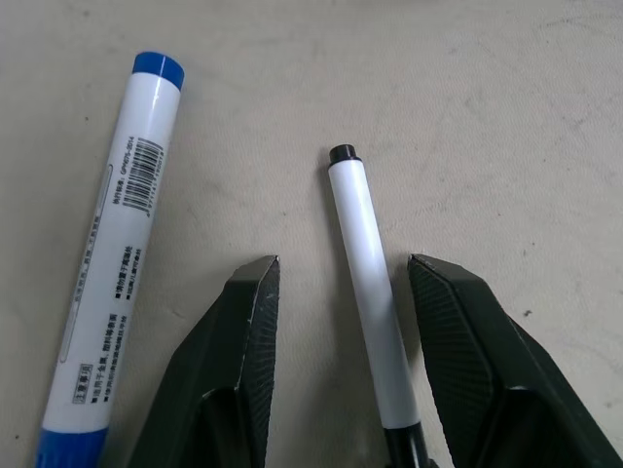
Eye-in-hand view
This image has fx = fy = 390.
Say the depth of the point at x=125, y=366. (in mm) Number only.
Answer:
96
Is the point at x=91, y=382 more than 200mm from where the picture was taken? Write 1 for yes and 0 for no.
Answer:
0
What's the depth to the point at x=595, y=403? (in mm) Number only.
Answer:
95
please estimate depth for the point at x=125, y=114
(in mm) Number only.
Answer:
98
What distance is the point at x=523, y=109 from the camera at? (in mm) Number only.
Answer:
114
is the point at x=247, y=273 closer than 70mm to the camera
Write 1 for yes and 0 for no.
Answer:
0
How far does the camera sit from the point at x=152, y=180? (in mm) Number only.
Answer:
97
